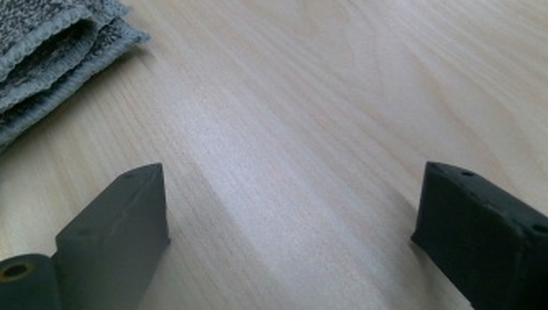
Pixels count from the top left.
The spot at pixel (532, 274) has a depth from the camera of 6 cm.
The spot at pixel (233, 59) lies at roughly 14 cm from the camera.
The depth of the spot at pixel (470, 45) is 15 cm.
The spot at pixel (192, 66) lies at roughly 14 cm from the camera.
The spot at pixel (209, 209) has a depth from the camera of 11 cm.
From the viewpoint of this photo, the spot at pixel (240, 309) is 9 cm away.
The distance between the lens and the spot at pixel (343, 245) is 10 cm.
